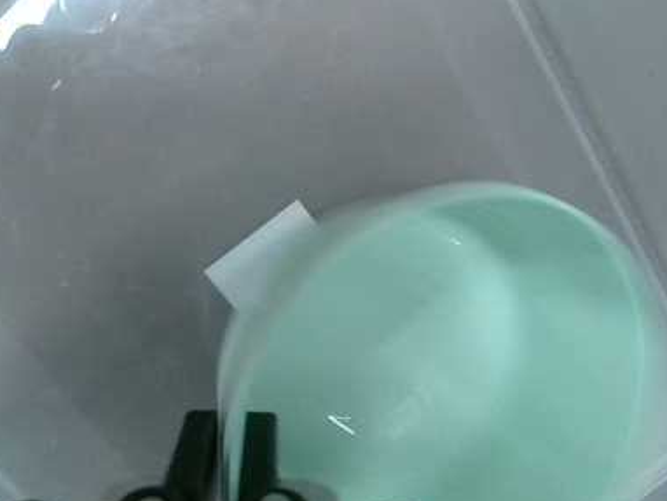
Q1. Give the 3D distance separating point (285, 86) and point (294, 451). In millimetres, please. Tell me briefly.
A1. As the crow flies, point (285, 86) to point (294, 451) is 112 millimeters.

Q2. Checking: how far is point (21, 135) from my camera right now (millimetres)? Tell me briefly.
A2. The z-distance from the camera to point (21, 135) is 175 millimeters.

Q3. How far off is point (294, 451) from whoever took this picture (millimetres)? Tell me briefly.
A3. The estimated depth of point (294, 451) from the camera is 215 millimeters.

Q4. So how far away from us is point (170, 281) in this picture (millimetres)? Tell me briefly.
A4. The distance between the lens and point (170, 281) is 197 millimeters.

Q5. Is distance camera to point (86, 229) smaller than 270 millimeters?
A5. Yep

